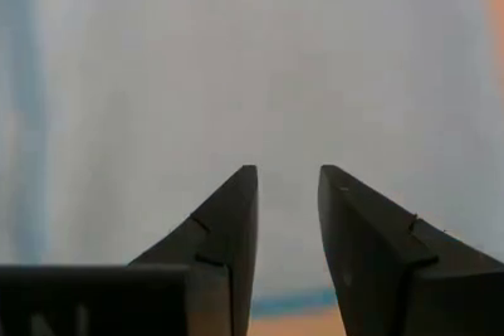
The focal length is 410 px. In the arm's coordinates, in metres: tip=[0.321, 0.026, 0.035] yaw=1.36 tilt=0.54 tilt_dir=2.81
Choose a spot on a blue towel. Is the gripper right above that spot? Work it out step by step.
Blue towel: pixel (255, 67)
Where the gripper would land: (265, 193)
Gap right in the picture: about -0.004 m
Gap up in the picture: about 0.047 m
Picture right, in the arm's axes = (cos(yaw), sin(yaw)) = (cos(1.36), sin(1.36)) = (0.209, 0.978)
Picture up, in the arm's axes = (-sin(yaw), cos(yaw)) = (-0.978, 0.209)
Move = gap right * picture right + gap up * picture up = -0.004 * (0.209, 0.978) + 0.047 * (-0.978, 0.209) = (-0.047, 0.006) m
New position = tip + move = (0.321, 0.026) + (-0.047, 0.006) = (0.274, 0.032) m
Distance to move = sqrt((-0.047)^2 + 0.006^2) = 0.047 m
Lined up (within 0.02 m)? 0.047 >= 0.02, so no
